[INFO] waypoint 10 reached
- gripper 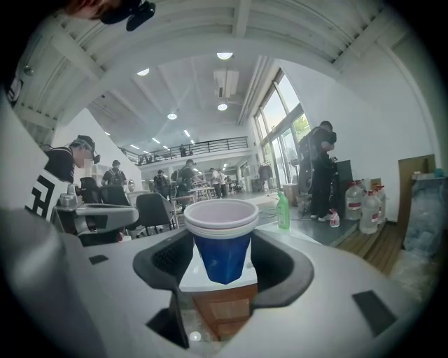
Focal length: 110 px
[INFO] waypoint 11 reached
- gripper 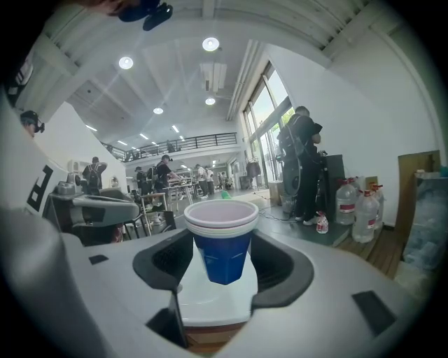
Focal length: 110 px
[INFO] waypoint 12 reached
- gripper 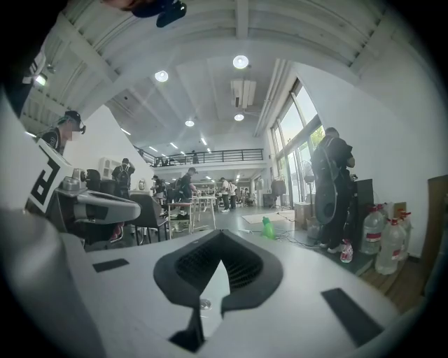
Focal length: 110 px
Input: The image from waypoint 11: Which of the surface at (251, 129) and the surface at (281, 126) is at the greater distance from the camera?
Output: surface at (251, 129)
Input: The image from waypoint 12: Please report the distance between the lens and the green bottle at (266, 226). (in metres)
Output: 0.38
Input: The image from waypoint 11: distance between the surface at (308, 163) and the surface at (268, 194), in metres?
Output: 2.36
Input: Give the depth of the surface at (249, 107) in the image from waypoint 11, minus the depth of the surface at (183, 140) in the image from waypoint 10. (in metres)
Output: -2.00
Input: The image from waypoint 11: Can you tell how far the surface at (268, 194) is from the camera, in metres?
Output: 3.20
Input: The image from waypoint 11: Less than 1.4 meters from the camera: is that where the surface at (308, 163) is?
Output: yep
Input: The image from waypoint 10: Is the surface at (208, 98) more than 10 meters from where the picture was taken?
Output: nope
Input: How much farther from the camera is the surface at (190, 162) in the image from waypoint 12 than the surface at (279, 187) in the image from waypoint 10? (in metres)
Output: 2.45
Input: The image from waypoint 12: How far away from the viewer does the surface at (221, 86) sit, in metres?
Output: 3.88
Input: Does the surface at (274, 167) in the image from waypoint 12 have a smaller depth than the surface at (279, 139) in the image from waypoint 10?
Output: nope
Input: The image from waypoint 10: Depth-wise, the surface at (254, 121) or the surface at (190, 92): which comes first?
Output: surface at (190, 92)
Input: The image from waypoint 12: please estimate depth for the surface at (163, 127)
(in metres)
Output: 6.08
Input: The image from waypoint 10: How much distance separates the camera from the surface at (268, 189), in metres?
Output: 5.17
